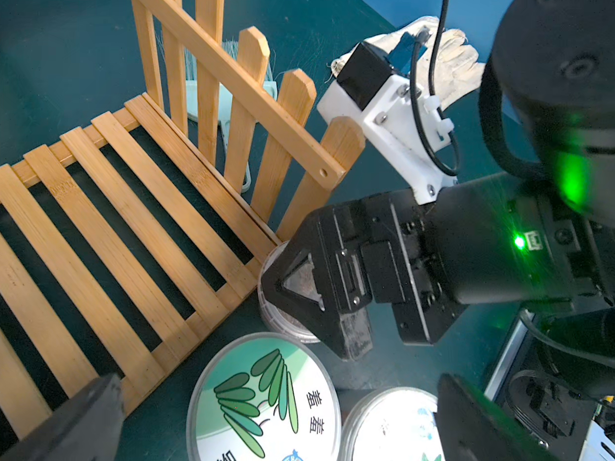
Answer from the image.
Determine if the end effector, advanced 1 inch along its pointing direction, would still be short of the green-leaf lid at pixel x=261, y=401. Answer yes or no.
yes

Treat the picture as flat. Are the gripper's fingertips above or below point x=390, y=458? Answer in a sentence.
In the picture, the gripper's fingertips are above point x=390, y=458.

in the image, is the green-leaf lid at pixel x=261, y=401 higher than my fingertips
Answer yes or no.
No.

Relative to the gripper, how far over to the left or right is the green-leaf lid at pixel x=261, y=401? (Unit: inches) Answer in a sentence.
The left-right offset of the green-leaf lid at pixel x=261, y=401 with respect to the end effector is 0.4 inches to the left.

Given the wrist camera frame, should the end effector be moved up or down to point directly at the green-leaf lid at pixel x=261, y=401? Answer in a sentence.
Aiming the end effector at the green-leaf lid at pixel x=261, y=401 requires, in the camera image, a move down.

